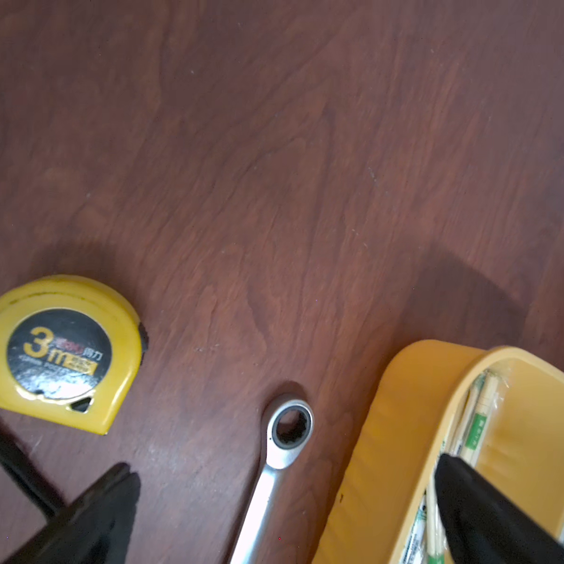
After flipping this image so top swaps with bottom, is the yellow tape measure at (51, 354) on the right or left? left
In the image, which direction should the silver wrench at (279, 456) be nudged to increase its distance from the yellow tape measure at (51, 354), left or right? right
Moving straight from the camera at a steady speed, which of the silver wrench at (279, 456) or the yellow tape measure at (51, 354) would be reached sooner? the yellow tape measure
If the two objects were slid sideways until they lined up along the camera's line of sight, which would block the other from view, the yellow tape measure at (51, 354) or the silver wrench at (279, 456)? the yellow tape measure
